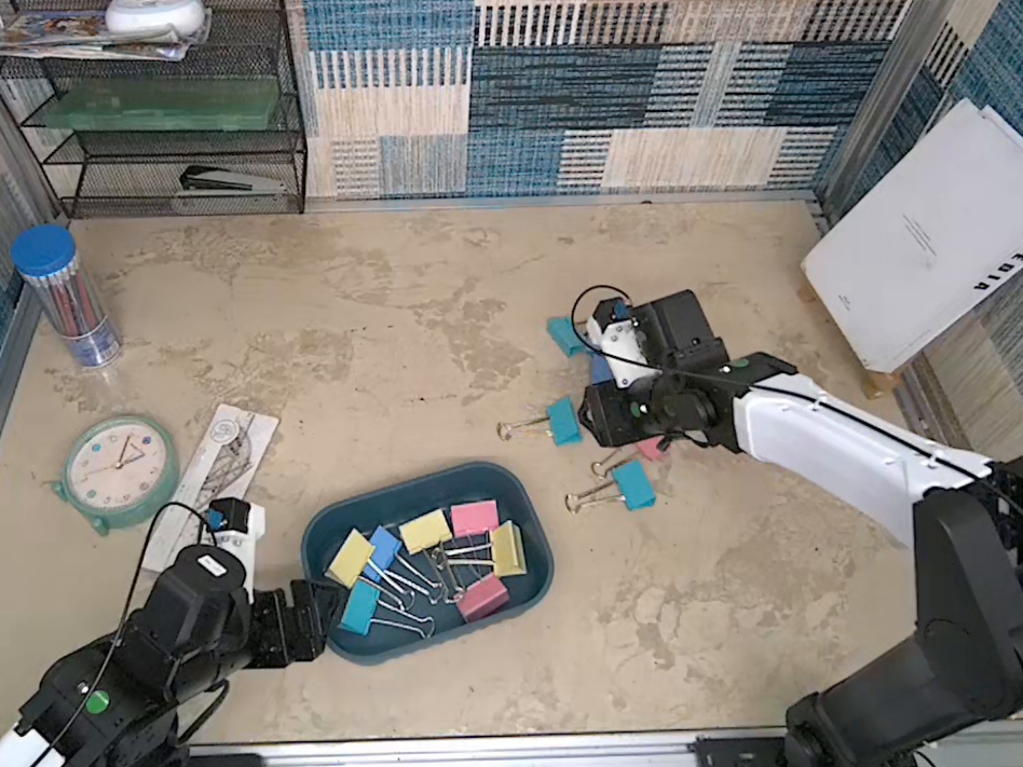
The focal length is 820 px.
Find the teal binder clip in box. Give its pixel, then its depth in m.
(363, 599), 0.845 m
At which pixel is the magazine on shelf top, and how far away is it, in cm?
(164, 29), 80.7 cm
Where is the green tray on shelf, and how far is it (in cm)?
(165, 106), 98.5 cm
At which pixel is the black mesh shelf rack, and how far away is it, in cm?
(175, 95), 108.6 cm
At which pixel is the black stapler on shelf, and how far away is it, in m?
(195, 176), 1.117 m
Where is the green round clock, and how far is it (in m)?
(121, 470), 0.936 m
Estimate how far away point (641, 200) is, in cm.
126.1
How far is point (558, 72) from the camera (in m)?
1.106
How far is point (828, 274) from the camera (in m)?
1.044
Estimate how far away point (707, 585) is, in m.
0.876
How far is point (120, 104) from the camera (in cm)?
99.7
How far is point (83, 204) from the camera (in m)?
1.136
